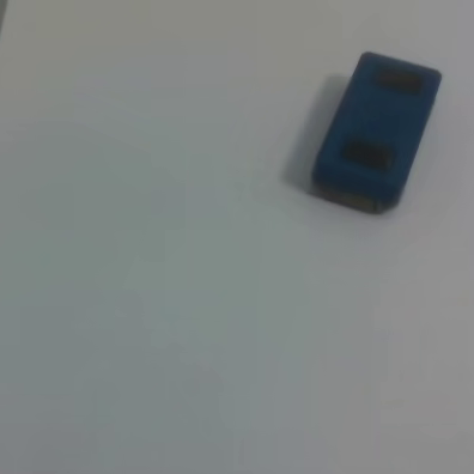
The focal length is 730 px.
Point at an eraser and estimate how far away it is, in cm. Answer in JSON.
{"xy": [376, 129], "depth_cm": 44.8}
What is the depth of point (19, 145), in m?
0.483
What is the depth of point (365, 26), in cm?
51.7
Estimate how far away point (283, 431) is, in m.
0.396
